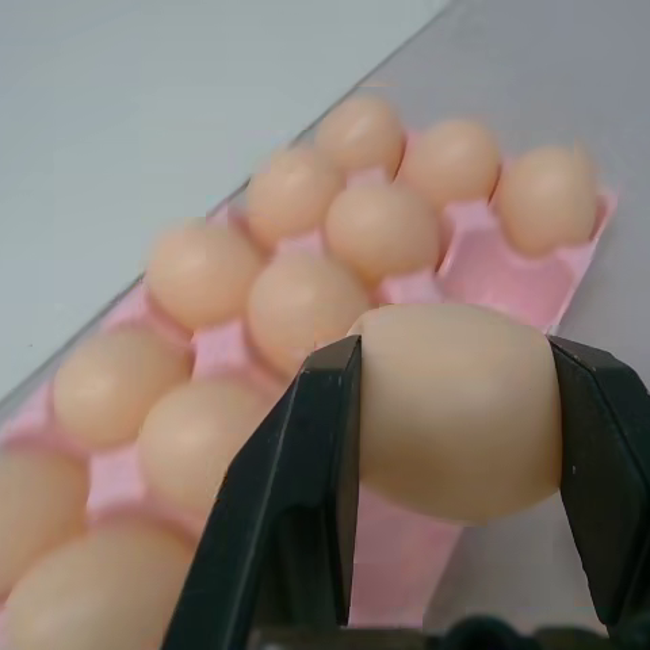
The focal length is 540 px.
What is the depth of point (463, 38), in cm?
35.6
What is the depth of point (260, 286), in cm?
17.0
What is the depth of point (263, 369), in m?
0.160
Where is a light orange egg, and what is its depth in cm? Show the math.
Location: (98, 405)
Edge pixels: (68, 435), (157, 335)
Apparent span = √((157 − 68)² + (435 − 335)²) = 134 px
Physical span ≈ 3.9 cm
Depth = focal length × physical span ÷ apparent span = 540 × 3.9 ÷ 134 = 15.7 cm
